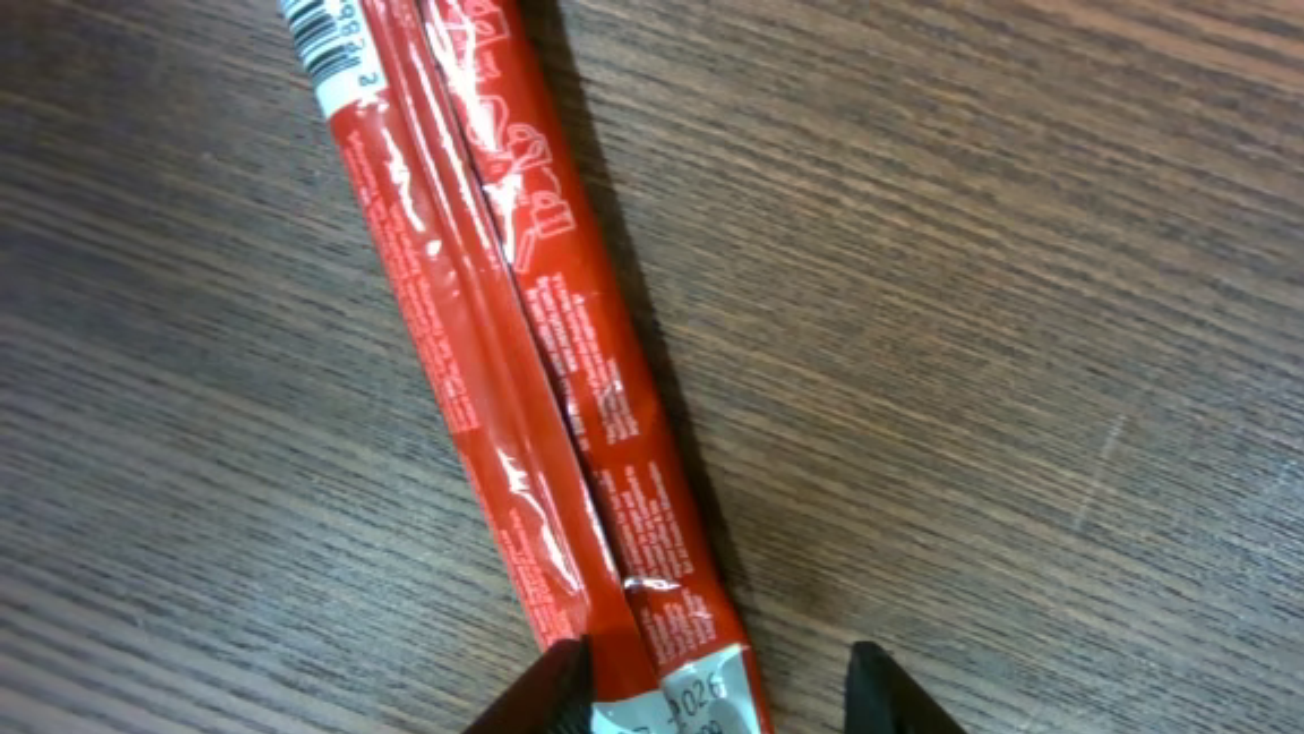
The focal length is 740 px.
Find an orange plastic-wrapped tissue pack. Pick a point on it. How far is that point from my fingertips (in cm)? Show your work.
Where the fingertips would meet: pixel (715, 675), depth ≈ 9.5 cm
Orange plastic-wrapped tissue pack: pixel (440, 114), depth ≈ 9.0 cm
Forward = object depth − fingertip depth = 9.0 − 9.5 = -0.5 cm
Right of the fingertips ≈ -3.4 cm
Down from the fingertips ≈ -7.1 cm
Distance = √(forward² + right² + down²) = √((-0.5)² + (-3.4)² + (-7.1)²) = 7.9 cm
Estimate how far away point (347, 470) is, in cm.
11.2
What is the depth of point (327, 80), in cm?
9.1
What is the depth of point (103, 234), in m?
0.11
